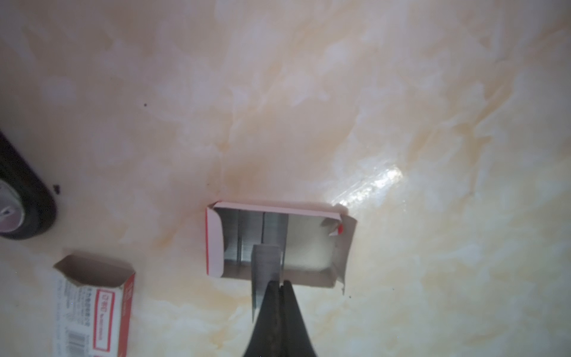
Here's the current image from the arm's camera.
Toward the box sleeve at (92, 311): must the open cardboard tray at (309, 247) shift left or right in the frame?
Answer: Left
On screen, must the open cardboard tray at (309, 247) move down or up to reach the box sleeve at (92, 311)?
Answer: Down
